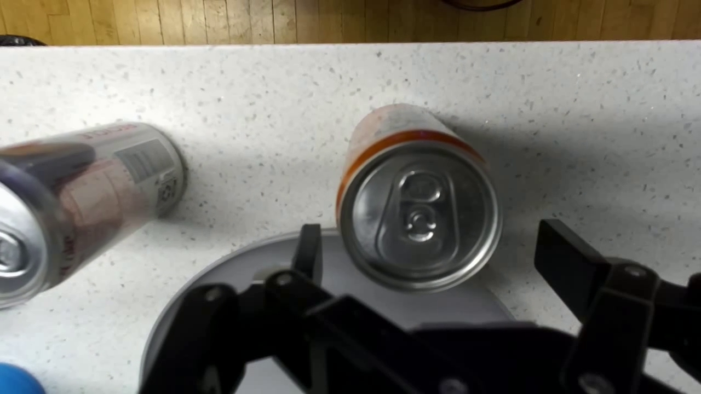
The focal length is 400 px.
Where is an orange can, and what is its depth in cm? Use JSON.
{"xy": [417, 201], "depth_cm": 13.2}
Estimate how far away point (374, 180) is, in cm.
13.1
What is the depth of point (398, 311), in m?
0.263
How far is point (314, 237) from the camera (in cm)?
14.4
